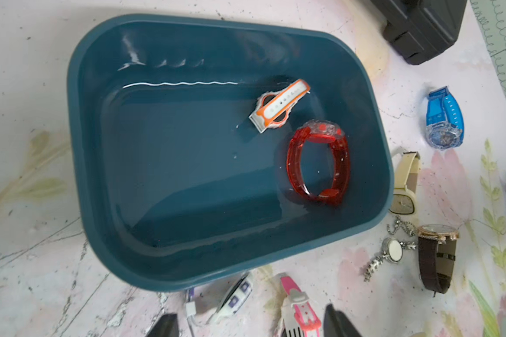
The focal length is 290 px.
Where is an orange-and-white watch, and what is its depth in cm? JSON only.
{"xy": [280, 102], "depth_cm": 25.7}
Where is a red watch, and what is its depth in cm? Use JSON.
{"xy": [317, 162], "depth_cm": 30.4}
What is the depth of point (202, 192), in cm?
24.7
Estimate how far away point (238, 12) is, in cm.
30.5
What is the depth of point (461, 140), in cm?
37.8
